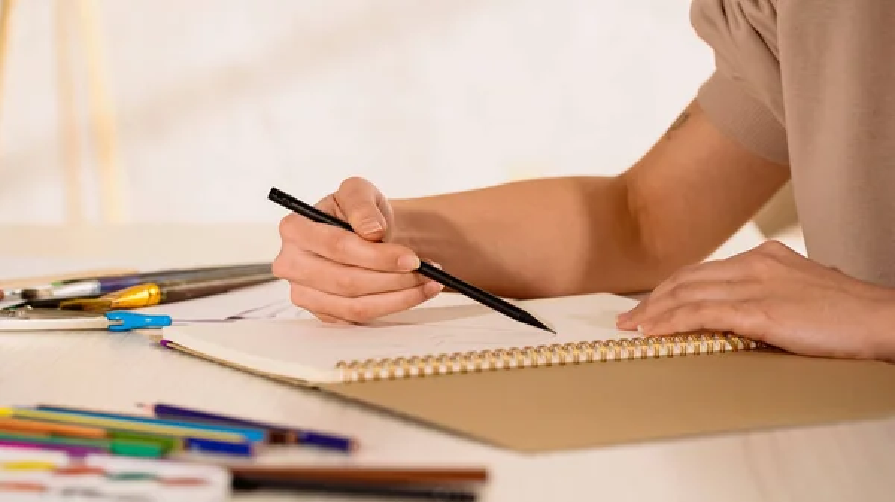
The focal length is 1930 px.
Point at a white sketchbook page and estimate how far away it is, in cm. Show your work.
Location: (396, 334)
Endpoints: (167, 338), (633, 303)
Apparent size = √((633 − 167)² + (338 − 303)²) = 467 px
Actual size ≈ 25.7 cm
Depth = focal length × actual size ÷ apparent size = 1930 × 25.7 ÷ 467 = 106.2 cm
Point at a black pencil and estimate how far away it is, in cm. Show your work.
Location: (422, 265)
Endpoints: (270, 191), (554, 331)
Apparent size = √((554 − 270)² + (331 − 191)²) = 317 px
Actual size ≈ 18.0 cm
Depth = focal length × actual size ÷ apparent size = 1930 × 18.0 ÷ 317 = 109.6 cm
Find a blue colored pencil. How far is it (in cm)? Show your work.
Location: (157, 420)
Endpoints: (35, 408), (267, 435)
Apparent size = √((267 − 35)² + (435 − 408)²) = 234 px
Actual size ≈ 10.1 cm
Depth = focal length × actual size ÷ apparent size = 1930 × 10.1 ÷ 234 = 83.3 cm
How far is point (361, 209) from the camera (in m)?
1.15
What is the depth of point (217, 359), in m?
1.03
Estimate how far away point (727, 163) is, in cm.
144.7
